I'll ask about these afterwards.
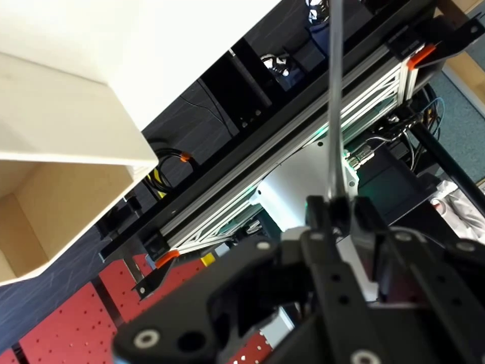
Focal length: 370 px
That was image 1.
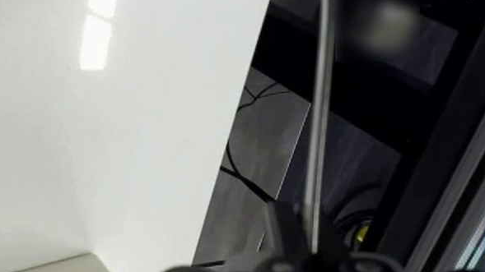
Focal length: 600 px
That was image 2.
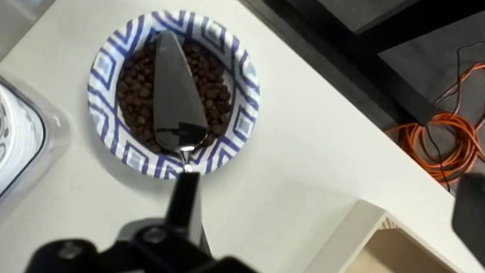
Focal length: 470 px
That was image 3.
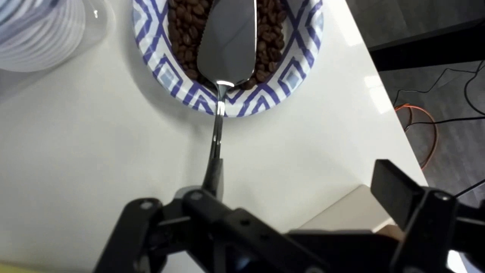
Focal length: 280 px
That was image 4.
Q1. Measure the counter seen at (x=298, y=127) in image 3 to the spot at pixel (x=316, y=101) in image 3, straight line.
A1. ~3.2 centimeters

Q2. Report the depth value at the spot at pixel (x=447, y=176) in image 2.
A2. ~46.8 centimeters

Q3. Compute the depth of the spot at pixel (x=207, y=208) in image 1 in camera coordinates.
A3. ~57.1 centimeters

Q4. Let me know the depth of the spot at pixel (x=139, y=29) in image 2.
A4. ~22.8 centimeters

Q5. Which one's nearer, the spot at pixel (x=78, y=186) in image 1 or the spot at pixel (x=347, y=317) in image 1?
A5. the spot at pixel (x=347, y=317) in image 1

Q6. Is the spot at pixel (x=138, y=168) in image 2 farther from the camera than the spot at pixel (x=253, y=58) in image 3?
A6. nope

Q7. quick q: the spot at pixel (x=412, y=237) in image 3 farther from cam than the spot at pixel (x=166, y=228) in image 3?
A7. yep

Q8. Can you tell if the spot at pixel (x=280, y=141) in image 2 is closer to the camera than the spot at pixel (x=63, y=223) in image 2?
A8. nope

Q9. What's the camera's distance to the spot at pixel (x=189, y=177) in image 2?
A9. ~28.5 centimeters

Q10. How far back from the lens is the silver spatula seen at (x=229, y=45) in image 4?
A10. ~22.9 centimeters

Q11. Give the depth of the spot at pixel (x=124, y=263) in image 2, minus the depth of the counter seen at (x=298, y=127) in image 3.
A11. -18.2 centimeters

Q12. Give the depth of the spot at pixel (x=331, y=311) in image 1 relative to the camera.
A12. ~8.2 centimeters

